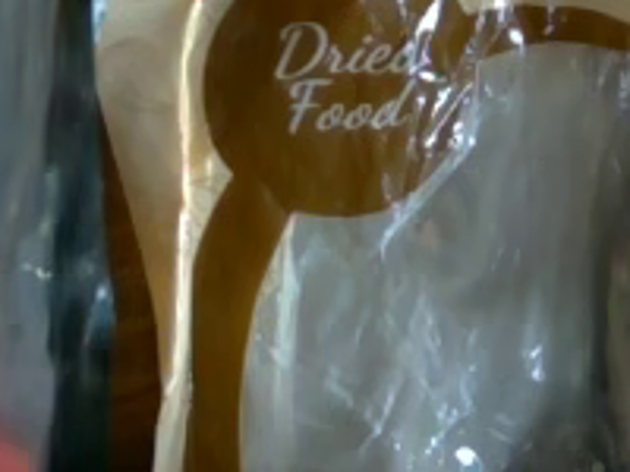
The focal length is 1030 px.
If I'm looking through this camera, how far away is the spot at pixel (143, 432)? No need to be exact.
9cm.
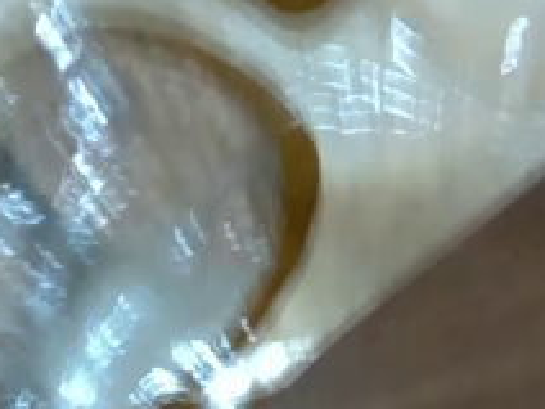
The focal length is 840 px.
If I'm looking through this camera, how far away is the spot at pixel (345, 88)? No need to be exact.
14cm.
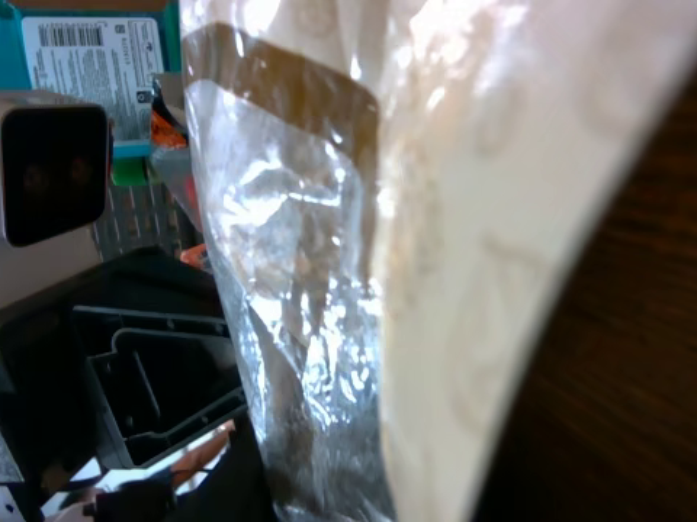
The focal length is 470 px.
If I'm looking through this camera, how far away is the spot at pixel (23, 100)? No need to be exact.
14cm.
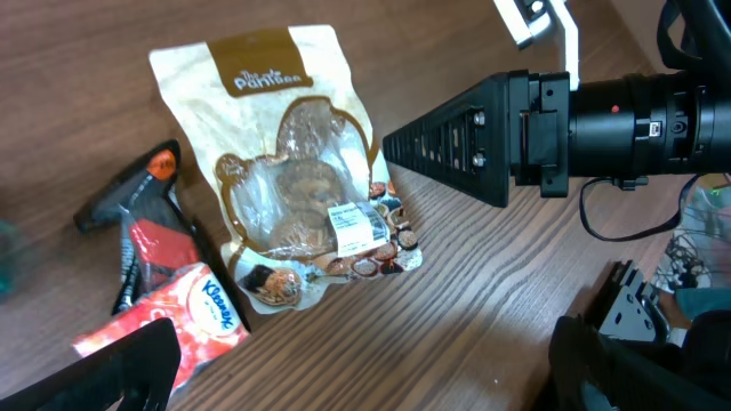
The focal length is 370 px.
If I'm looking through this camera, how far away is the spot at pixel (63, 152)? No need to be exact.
24cm.
